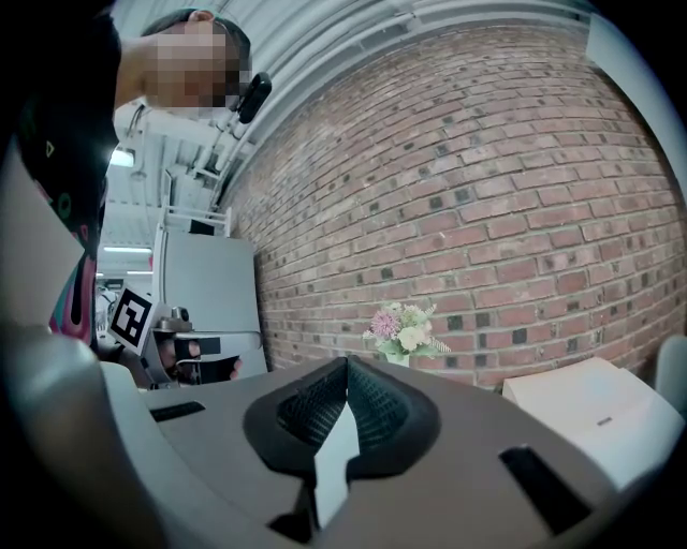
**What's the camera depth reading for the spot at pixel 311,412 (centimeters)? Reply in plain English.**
Relative to the camera, the spot at pixel 311,412 sits at a depth of 6.7 cm.

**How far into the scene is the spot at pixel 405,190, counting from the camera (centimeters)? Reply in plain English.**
The estimated depth of the spot at pixel 405,190 from the camera is 48.6 cm.

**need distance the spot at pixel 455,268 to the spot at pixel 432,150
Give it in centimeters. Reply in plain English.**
The estimated distance from the spot at pixel 432,150 to the spot at pixel 455,268 is 40.0 cm.

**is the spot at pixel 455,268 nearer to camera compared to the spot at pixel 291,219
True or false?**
True.

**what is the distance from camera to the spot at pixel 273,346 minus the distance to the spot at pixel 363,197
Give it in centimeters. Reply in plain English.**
The depth of the spot at pixel 273,346 minus the depth of the spot at pixel 363,197 comes out to 38.3 cm.

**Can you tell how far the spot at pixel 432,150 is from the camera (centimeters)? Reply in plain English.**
The distance between the lens and the spot at pixel 432,150 is 42.4 cm.

